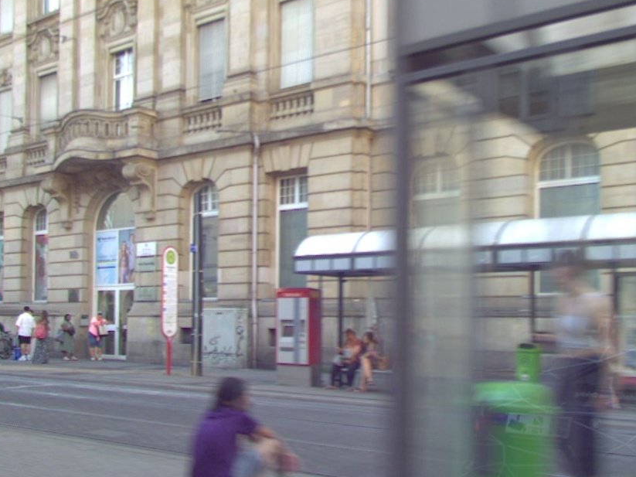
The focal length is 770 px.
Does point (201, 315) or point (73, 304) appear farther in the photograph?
point (73, 304)

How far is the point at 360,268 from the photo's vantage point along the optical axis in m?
13.8

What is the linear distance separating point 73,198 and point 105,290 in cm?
342

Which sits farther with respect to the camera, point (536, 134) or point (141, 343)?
point (141, 343)

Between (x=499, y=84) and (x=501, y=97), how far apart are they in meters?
0.04

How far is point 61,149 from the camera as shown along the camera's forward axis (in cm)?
2625

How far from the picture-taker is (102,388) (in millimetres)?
16268

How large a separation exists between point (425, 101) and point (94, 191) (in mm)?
24474

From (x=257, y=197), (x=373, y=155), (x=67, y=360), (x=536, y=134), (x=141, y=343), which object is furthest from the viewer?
(x=67, y=360)

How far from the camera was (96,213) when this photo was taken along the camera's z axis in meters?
26.6

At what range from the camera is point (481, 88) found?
273 centimetres

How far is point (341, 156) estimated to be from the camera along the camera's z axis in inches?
806

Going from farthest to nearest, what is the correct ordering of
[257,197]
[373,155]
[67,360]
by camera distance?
[67,360], [257,197], [373,155]

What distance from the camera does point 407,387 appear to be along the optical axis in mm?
13726

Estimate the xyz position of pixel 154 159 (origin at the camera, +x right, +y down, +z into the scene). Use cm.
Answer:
(-506, -234, 2401)

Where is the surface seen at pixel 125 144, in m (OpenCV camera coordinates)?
(-6.00, -2.80, 24.20)

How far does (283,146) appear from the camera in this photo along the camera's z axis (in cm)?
2157

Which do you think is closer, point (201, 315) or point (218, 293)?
point (201, 315)

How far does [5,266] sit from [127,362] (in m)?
8.29

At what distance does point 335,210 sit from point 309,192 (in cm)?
102

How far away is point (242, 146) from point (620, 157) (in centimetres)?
1007

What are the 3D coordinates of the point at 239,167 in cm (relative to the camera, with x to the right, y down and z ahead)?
(-227, -195, 2227)

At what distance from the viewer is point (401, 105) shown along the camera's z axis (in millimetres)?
2917
